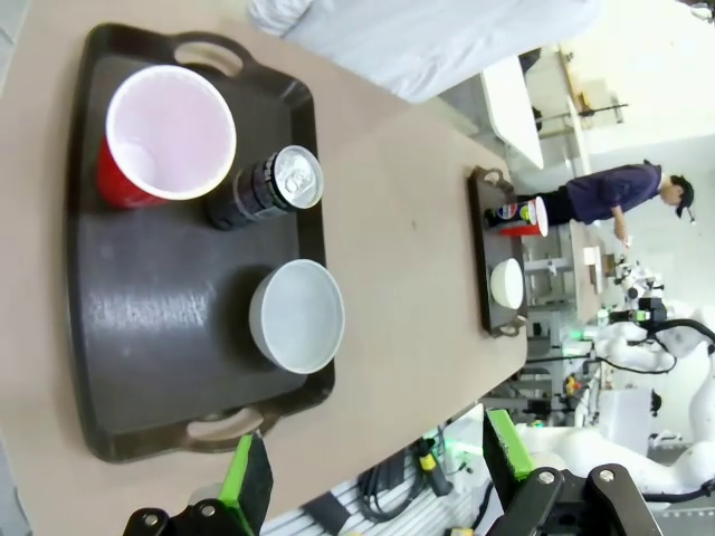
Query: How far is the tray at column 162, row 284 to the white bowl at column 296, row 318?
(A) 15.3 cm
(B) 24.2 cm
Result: A
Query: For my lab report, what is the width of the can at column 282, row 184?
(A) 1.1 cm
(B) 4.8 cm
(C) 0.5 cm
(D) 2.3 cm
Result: B
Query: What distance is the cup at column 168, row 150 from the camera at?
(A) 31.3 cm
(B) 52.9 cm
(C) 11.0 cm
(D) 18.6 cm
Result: A
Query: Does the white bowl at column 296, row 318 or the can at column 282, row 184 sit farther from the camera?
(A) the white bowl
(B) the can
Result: A
